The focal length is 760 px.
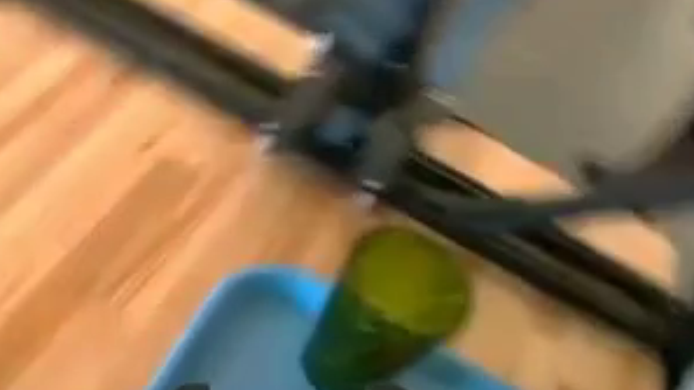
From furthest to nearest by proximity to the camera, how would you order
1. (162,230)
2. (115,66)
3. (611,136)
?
(611,136) > (115,66) > (162,230)

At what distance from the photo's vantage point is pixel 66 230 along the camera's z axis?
55.4 cm

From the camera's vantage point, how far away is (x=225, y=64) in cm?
75.7

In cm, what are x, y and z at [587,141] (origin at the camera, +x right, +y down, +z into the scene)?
(74.3, -15.9, 256.6)

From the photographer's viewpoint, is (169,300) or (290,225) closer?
(169,300)

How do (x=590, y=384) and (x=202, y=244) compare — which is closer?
(x=202, y=244)

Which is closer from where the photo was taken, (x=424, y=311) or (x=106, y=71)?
(x=424, y=311)

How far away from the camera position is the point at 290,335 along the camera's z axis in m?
0.575

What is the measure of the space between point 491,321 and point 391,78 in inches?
9.02

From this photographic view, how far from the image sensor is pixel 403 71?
0.628 meters

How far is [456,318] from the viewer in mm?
496

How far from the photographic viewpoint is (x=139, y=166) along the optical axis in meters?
0.633

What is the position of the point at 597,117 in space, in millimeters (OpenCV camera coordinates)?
(808, -242, 2699)

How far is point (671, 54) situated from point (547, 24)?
1.896ft

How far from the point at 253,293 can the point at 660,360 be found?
1.332 ft

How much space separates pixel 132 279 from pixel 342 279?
167 mm

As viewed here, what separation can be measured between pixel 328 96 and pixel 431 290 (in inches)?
9.46

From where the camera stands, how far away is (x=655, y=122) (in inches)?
111.37

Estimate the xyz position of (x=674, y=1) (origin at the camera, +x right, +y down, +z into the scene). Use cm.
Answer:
(139.3, -82.2, 365.8)

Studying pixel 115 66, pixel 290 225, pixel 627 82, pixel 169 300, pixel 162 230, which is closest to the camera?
pixel 169 300

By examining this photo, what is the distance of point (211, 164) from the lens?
671 millimetres

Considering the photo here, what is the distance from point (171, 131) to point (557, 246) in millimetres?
389

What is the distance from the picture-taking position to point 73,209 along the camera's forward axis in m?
0.571
